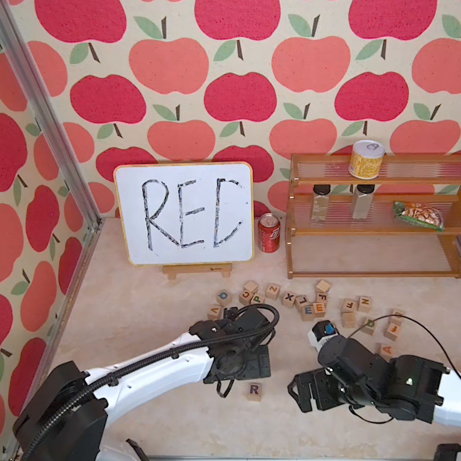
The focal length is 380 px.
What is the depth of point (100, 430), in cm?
42.4
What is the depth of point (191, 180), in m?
0.950
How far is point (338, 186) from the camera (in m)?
1.183
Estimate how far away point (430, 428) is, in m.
0.826
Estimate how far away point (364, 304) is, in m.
0.996
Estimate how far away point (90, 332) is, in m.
0.979
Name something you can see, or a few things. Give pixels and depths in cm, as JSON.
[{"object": "red soda can", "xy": [269, 226], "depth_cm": 106.9}, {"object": "wooden two-tier shelf", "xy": [409, 221], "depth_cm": 96.5}, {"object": "yellow tin can", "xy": [364, 165], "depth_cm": 88.3}, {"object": "green snack packet", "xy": [428, 216], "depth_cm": 95.2}, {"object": "whiteboard with RED writing", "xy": [177, 213], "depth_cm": 99.2}]
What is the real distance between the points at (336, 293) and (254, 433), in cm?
42.7
